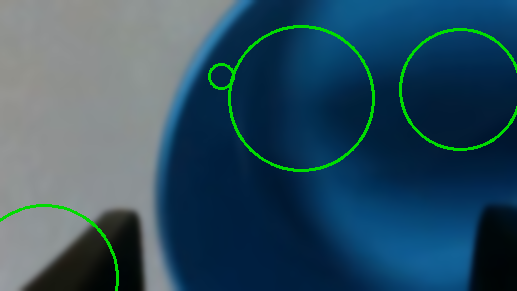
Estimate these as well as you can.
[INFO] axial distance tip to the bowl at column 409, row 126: 73 millimeters
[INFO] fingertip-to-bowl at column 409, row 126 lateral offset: right 31 millimeters
